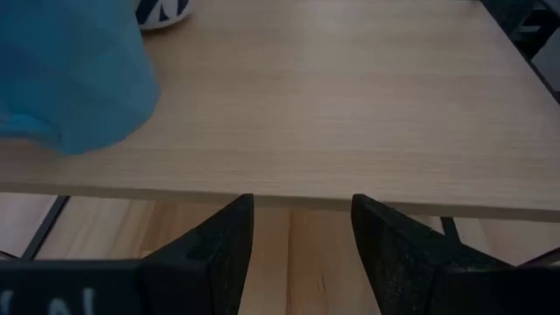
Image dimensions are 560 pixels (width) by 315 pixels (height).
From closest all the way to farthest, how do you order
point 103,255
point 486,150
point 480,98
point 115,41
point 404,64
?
point 115,41 < point 486,150 < point 480,98 < point 404,64 < point 103,255

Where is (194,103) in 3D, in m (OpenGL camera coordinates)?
(-0.052, 0.034, -0.169)

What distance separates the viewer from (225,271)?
6.9 centimetres

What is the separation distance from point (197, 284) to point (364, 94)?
5.96 inches

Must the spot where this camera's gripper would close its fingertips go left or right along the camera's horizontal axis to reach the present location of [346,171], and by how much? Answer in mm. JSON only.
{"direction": "right", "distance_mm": 21}

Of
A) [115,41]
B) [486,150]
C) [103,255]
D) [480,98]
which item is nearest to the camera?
[115,41]

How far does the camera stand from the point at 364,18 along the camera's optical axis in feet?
0.748

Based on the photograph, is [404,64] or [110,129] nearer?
[110,129]

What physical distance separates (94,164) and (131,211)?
16.5 centimetres

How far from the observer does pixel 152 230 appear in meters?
0.275

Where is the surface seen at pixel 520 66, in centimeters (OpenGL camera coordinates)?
(15.8, 6.3, -18.6)

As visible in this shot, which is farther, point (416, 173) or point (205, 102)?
point (205, 102)

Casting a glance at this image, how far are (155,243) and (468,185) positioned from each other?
0.257 metres

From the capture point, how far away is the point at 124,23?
12.8 cm

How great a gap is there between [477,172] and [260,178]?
10.5 centimetres

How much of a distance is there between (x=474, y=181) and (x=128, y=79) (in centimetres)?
17.5

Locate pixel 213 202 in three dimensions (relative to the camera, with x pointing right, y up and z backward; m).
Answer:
(-0.033, -0.020, -0.137)

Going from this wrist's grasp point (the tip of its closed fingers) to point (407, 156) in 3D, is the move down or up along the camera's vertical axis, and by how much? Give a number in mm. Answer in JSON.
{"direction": "up", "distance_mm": 21}

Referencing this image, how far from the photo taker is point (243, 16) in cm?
23.3

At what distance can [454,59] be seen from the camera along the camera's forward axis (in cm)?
19.3

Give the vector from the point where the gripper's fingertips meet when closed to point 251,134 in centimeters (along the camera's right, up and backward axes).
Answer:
(-2.7, 3.3, -4.4)

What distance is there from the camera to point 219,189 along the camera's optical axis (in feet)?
0.436

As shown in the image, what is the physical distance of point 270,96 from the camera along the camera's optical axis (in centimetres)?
17.2

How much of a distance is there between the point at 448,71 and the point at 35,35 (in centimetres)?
21.5

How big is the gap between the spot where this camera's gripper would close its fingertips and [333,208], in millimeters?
29

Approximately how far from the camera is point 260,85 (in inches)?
7.05

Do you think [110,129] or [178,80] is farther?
[178,80]
